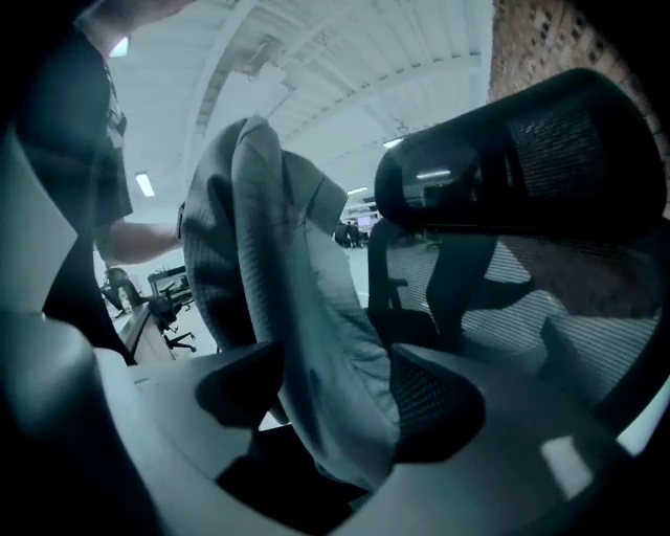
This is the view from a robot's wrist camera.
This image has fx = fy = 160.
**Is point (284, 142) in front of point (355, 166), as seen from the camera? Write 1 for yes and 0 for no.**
1

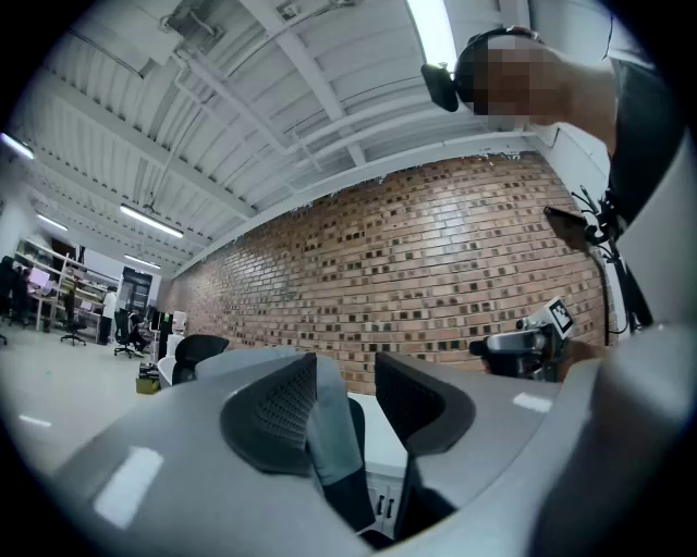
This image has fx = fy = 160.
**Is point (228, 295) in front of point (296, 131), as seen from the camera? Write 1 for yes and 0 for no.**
0

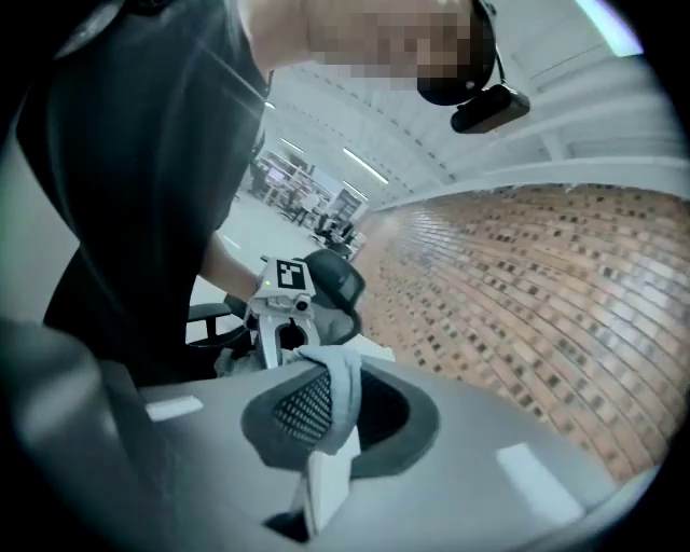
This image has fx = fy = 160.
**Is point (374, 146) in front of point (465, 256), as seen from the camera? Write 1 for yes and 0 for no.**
0

